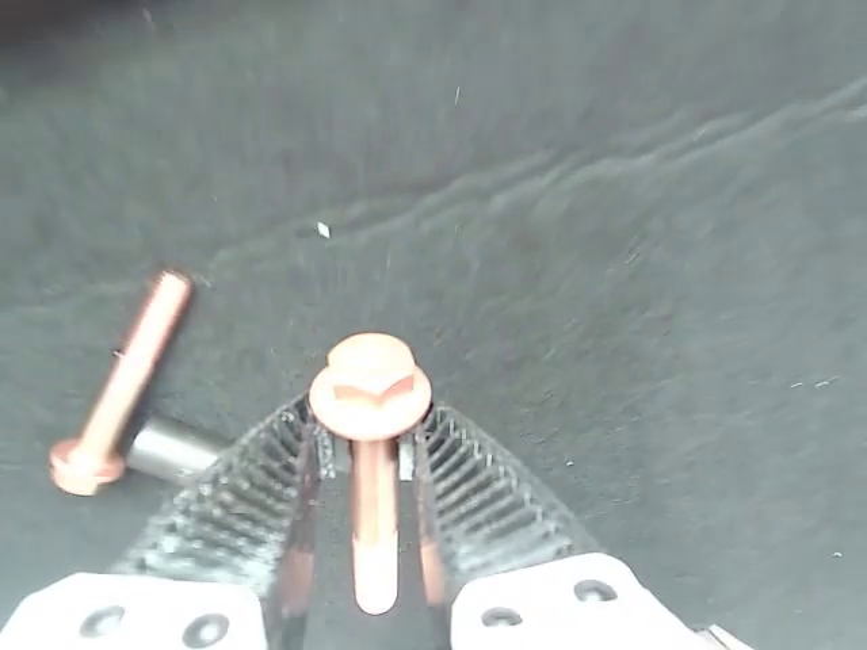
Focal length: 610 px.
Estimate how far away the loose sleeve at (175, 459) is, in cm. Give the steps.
True size ≈ 1.8 cm
Edge pixels: (168, 481), (186, 426)
Size in pixels = √((186 − 168)² + (481 − 426)²) = 58 px
Distance from the camera = focal length × true size / size in pixels = 610 × 1.8 / 58 = 18.9 cm
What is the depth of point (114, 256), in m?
0.185
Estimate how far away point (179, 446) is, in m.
0.199
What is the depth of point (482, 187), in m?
0.196
